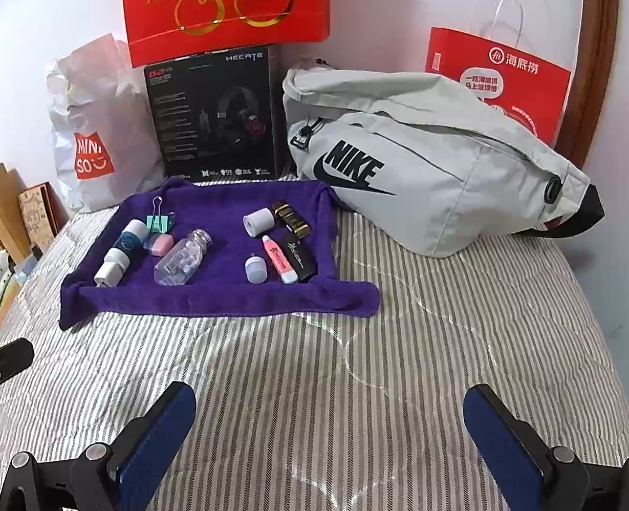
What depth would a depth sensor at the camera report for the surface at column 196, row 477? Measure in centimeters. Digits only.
19.6
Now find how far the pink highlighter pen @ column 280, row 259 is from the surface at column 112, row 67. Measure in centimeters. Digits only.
43.7
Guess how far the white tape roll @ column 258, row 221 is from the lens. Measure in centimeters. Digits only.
39.9
